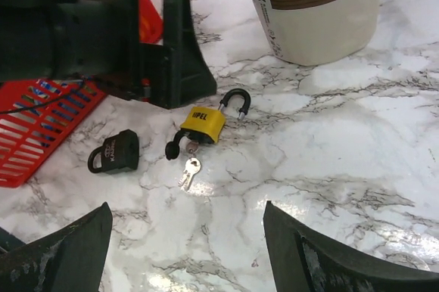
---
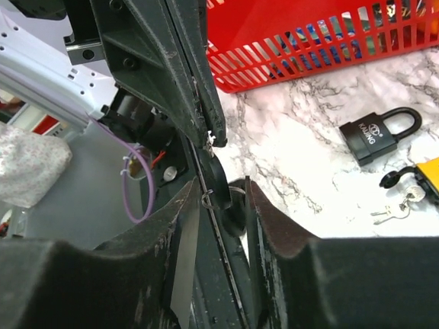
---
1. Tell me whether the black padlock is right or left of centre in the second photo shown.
right
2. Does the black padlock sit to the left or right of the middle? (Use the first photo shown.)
left
